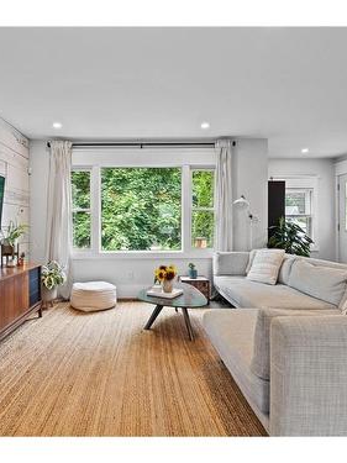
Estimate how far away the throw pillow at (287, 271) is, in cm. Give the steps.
Edge pixels: (291, 254), (281, 283)
Physical size: about 37.5 cm
Apparent size = sqrt((291 - 281)^2 + (283 - 254)^2) = 31 px
Focal length: about 300 px
Depth = focal length * physical size / apparent size = 300 * 37.5 / 31 = 362.9 cm
